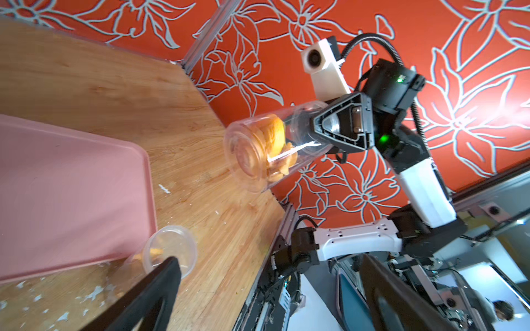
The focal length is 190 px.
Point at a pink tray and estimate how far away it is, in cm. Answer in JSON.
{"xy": [78, 217], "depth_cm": 27.7}
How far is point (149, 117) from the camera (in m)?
0.494
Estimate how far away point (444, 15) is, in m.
0.535
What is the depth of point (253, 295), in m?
0.437
